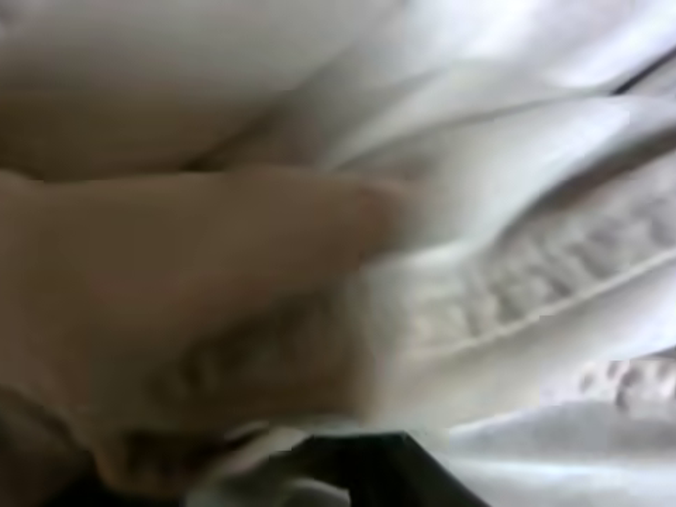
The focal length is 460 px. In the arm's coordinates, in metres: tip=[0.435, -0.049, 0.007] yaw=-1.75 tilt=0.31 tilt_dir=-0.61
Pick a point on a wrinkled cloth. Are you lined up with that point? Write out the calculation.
Wrinkled cloth: at (527, 106)
Spot straight below the gripper: (266, 416)
Error right in the image ≈ 0.060 m
Error up in the image ≈ 0.065 m
Image right, in the arm's axes = (cos(yaw), sin(yaw)) = (cos(-1.75), sin(-1.75)) = (-0.178, -0.984)
Image up, in the arm's axes = (-sin(yaw), cos(yaw)) = (0.984, -0.178)
Move = error right × image right + error up × image up = 0.060 × (-0.178, -0.984) + 0.065 × (0.984, -0.178) = (0.053, -0.071) m
New position = tip + move = (0.435, -0.049) + (0.053, -0.071) = (0.488, -0.120) m
Distance to move = √(0.053² + (-0.071)²) = 0.089 m
Lined up (within 0.02 m)? 0.089 ≥ 0.02, so no
